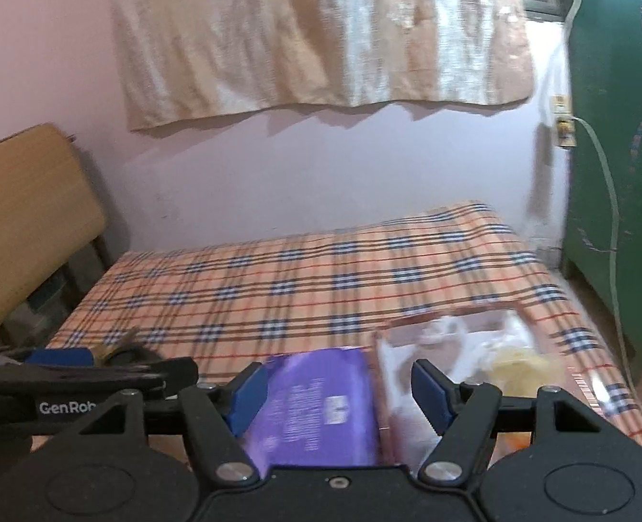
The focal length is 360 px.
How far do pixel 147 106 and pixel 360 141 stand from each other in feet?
2.20

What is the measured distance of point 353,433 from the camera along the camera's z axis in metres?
0.24

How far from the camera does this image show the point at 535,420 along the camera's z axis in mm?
66

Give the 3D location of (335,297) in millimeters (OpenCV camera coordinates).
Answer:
(21, 53, 515)

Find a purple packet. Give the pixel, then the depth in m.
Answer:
(317, 407), 0.266 m

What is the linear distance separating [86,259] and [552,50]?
1893 millimetres

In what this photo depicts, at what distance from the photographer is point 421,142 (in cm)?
100.1

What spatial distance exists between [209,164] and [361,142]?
1.601ft

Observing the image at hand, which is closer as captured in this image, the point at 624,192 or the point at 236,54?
the point at 624,192

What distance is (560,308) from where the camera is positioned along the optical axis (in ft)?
1.28

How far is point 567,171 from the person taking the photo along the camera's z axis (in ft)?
3.18

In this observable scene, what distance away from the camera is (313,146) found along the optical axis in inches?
41.11

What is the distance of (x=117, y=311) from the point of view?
0.58m

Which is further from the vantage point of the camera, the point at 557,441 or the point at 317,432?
the point at 317,432

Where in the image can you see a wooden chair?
(11,225)

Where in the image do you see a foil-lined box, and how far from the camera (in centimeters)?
(432,325), 36.5 centimeters

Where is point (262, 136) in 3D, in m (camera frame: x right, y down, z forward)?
(-0.182, -0.382, 1.040)

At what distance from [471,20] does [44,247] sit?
137.9 centimetres

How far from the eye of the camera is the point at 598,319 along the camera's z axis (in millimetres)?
854

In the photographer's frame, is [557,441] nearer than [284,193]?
Yes
